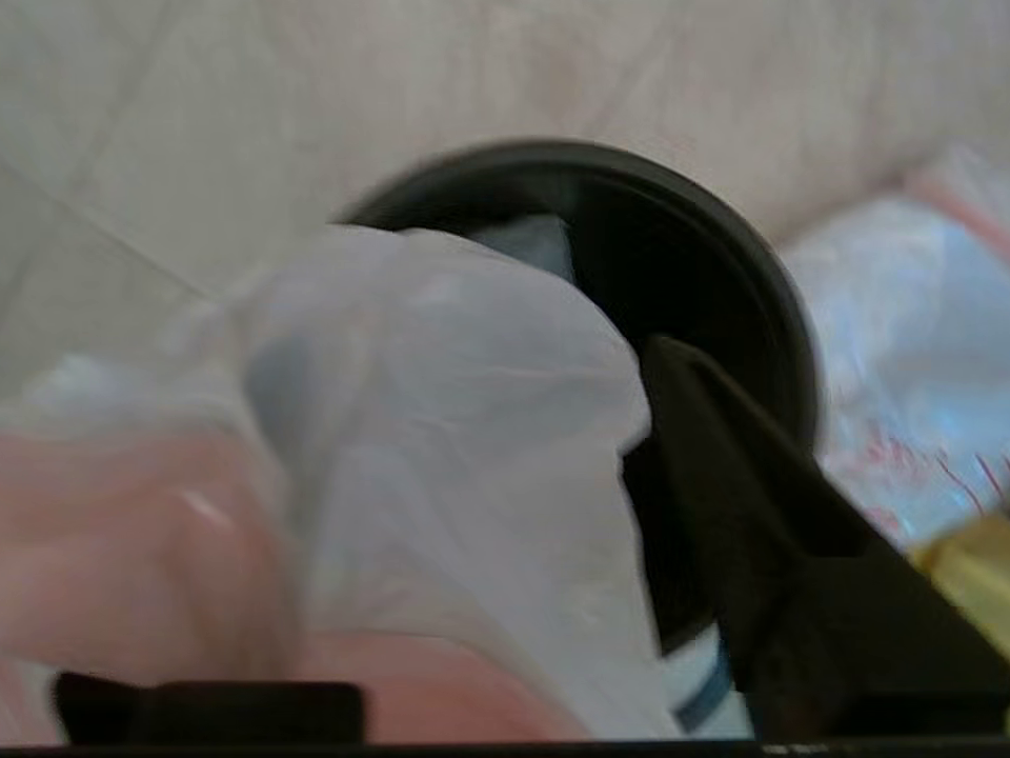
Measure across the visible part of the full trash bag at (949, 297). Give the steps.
True size ≈ 25.8 cm
Edges: (927, 170), (988, 509)
Apparent size = √((988 - 927)² + (509 - 170)²) = 344 px
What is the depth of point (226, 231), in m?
0.521
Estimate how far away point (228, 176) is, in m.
0.512
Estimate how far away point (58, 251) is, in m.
0.522
